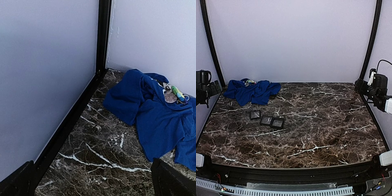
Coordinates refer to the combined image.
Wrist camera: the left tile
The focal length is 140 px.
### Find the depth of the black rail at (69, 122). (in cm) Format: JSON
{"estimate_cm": 38}

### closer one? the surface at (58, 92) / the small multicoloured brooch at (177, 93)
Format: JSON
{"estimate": "surface at (58, 92)"}

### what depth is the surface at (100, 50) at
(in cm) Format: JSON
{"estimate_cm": 46}

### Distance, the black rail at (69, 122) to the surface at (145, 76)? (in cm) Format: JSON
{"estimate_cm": 26}

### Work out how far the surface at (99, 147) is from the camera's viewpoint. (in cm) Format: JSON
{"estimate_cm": 34}

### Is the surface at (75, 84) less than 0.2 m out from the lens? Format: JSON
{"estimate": false}

